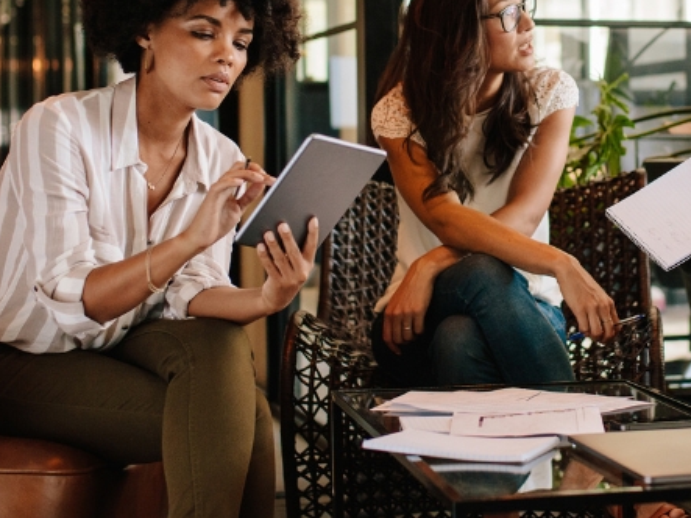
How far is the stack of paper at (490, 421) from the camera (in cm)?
196.5
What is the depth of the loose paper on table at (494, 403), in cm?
212.5
